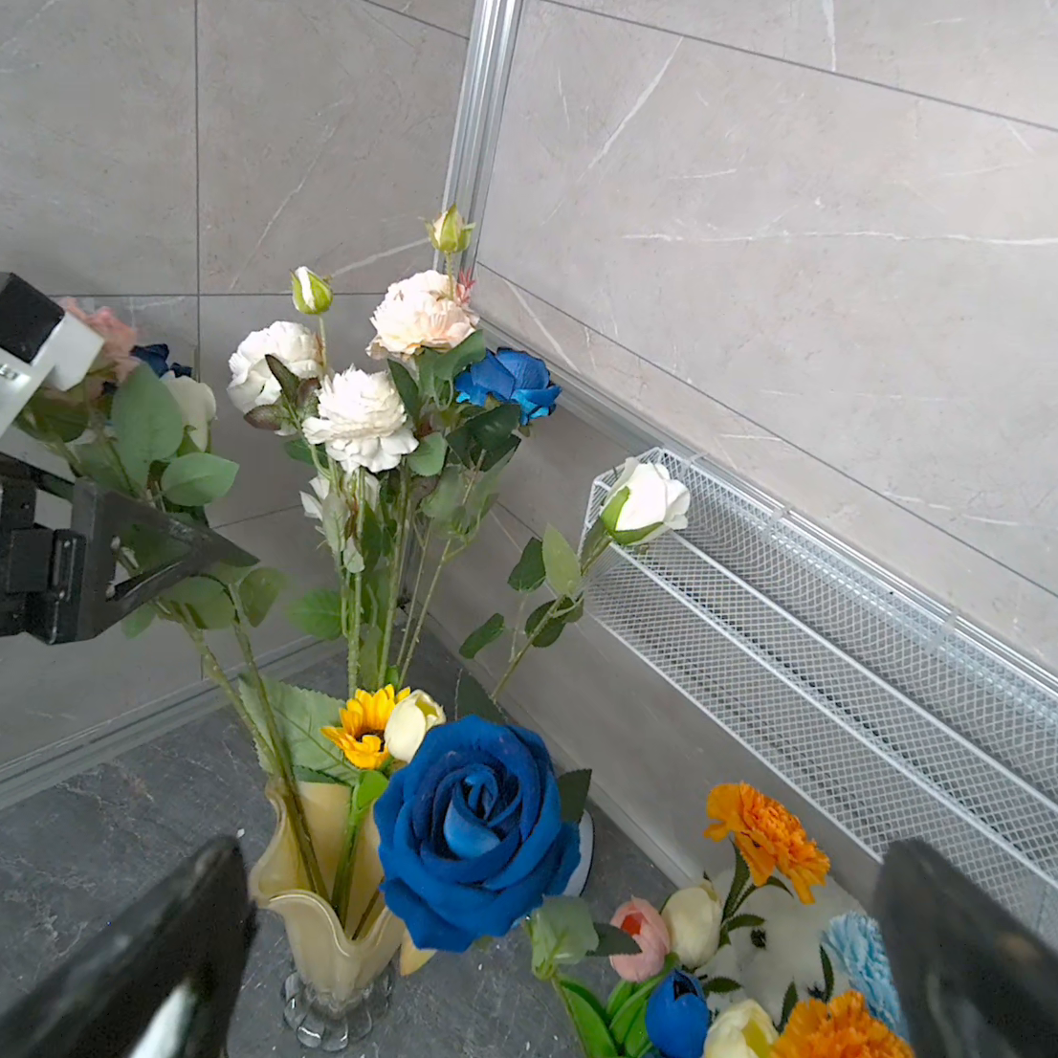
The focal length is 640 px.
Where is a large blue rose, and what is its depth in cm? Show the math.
Pixel: (479, 846)
Edges: (381, 864), (559, 796)
Size in pixels = √((559 − 381)² + (864 − 796)²) = 191 px
Real size ≈ 6.1 cm
Depth = focal length × real size ÷ size in pixels = 640 × 6.1 ÷ 191 = 20.4 cm
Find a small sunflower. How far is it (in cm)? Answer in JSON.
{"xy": [358, 734], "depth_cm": 46.1}
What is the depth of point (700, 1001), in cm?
32.6
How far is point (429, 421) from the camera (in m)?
0.467
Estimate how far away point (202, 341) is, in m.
0.616
